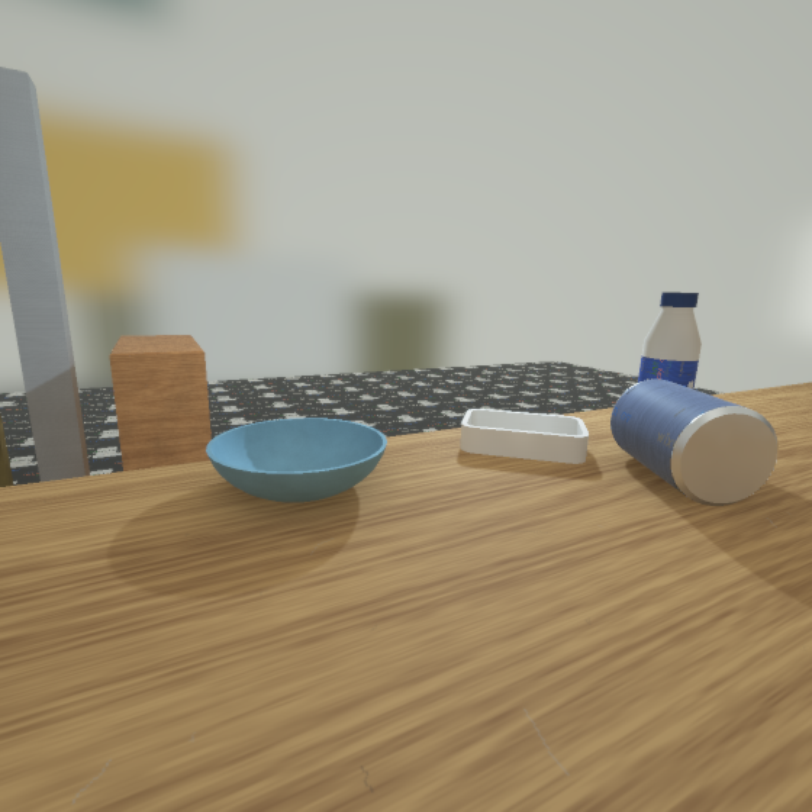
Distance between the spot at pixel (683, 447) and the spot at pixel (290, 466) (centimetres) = 29.1
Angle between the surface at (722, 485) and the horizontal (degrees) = 90
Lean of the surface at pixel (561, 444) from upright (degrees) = 1
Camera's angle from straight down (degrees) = 76
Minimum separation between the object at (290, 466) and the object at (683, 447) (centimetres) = 20.0
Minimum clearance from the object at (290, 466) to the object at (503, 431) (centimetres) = 9.7
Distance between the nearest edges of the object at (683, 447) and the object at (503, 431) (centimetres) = 2.1
